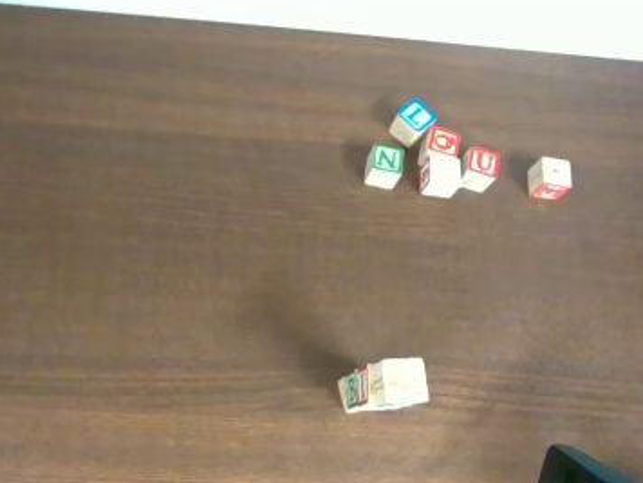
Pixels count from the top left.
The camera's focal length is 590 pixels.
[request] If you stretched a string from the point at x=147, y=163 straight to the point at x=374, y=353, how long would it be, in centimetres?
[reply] 28.6 centimeters
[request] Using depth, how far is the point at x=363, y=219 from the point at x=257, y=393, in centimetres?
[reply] 20.3 centimeters
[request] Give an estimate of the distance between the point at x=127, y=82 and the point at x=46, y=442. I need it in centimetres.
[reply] 36.6 centimeters
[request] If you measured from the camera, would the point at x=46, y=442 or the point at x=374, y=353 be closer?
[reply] the point at x=46, y=442
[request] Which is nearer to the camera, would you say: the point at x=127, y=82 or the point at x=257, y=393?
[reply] the point at x=257, y=393
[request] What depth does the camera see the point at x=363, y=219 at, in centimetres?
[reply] 59.4 centimeters
